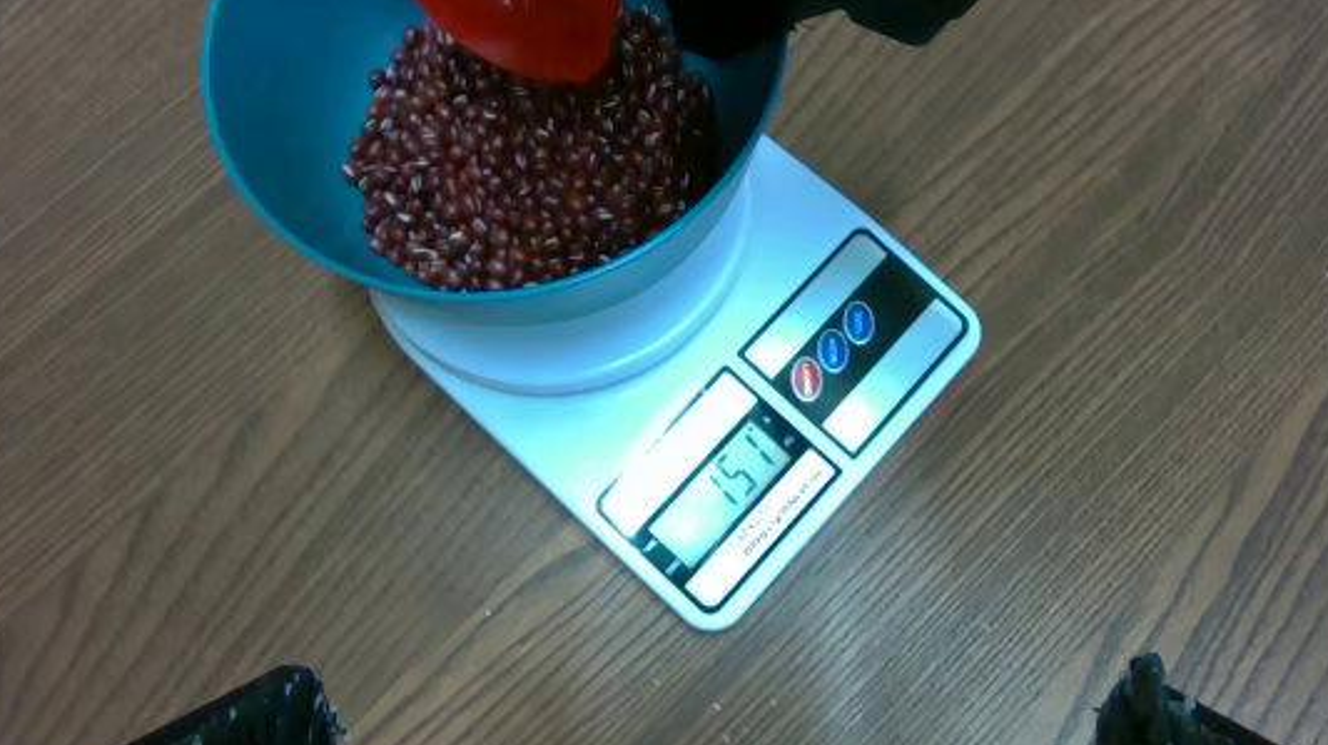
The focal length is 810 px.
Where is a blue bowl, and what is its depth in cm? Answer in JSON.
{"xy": [305, 31], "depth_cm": 25.9}
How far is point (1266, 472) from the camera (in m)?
0.294
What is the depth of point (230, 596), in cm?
29.1
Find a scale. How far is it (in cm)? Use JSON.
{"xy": [703, 409], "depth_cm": 28.2}
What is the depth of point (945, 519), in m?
0.292
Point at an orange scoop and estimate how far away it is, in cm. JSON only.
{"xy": [531, 23], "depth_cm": 24.3}
